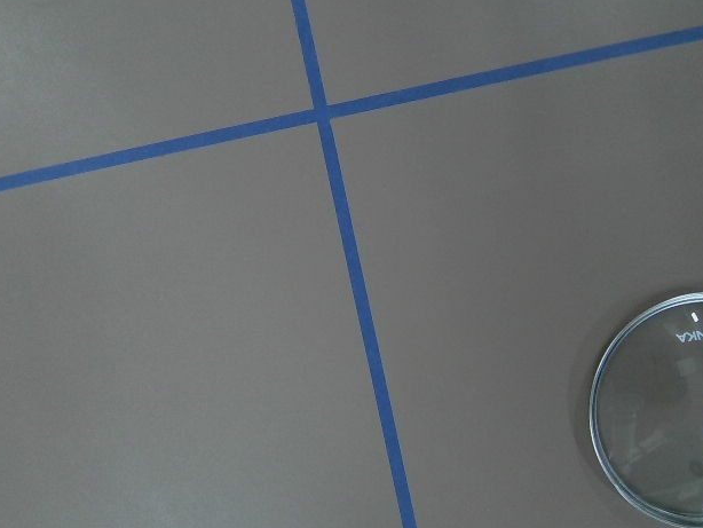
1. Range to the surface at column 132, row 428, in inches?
15.7 inches
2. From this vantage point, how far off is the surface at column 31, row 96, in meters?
0.398 meters
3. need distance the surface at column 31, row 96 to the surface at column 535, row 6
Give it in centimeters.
38.0 centimeters
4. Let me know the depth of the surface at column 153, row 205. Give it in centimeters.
39.7 centimeters
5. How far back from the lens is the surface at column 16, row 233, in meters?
0.399 meters
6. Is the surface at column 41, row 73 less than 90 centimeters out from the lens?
yes
